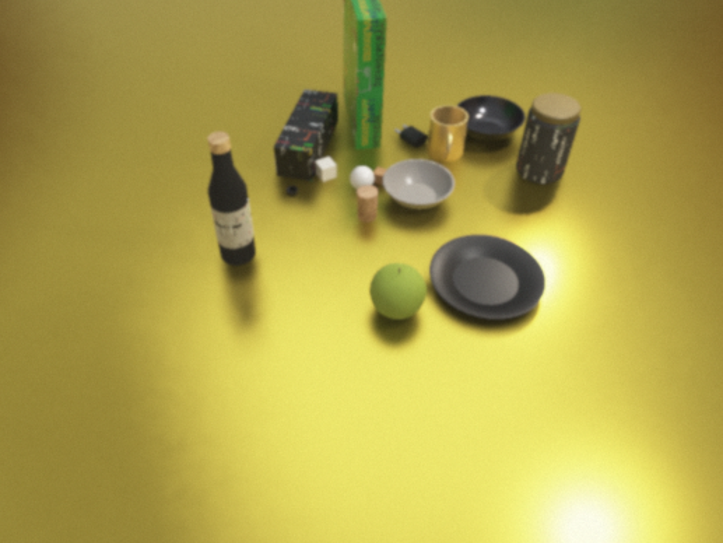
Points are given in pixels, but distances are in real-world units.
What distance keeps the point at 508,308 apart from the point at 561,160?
33.3 centimetres

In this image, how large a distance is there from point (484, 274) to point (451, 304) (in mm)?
96

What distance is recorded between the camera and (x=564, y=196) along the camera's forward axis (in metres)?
1.149

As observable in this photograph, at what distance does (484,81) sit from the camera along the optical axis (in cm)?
141.3

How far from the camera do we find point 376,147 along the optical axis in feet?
4.077

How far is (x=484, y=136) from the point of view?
1.221 metres

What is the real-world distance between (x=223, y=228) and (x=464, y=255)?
1.275ft

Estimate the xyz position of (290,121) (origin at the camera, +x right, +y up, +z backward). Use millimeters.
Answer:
(-135, 286, -1186)

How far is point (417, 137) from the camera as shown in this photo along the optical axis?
1.229 meters

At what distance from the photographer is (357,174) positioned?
112.6 centimetres

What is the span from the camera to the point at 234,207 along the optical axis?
933 millimetres

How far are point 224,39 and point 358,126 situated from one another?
575 millimetres

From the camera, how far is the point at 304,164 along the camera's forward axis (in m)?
1.145

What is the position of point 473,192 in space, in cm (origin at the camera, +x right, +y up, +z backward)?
(20.1, 14.3, -115.4)

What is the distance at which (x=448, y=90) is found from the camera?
138.9 cm

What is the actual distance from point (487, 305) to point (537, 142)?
0.330 metres

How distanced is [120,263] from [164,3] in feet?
3.302

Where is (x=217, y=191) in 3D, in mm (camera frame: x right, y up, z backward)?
(-212, 119, -914)
